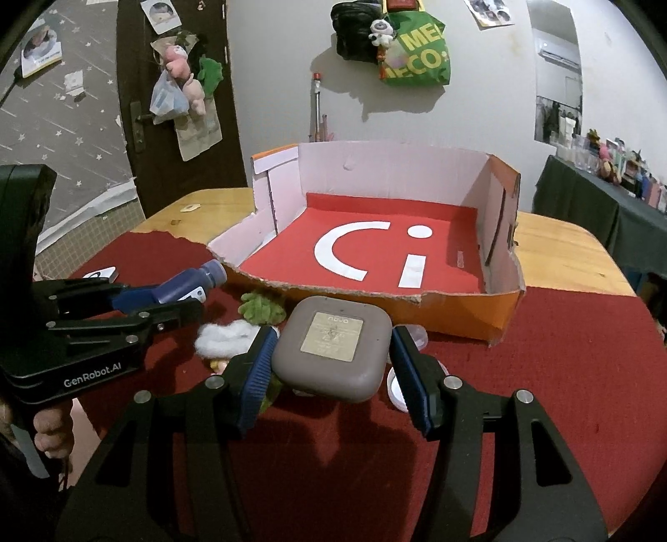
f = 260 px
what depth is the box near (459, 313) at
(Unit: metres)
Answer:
The box near (459, 313) sits about 0.153 metres away.
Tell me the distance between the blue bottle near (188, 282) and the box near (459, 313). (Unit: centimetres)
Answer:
Just about 18.5 centimetres.
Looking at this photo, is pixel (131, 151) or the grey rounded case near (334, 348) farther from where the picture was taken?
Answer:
The farther one is pixel (131, 151).
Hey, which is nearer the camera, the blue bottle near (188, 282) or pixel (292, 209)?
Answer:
The closer one is the blue bottle near (188, 282).
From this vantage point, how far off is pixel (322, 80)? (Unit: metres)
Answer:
Maybe 1.122 metres.
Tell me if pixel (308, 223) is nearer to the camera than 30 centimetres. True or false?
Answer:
False
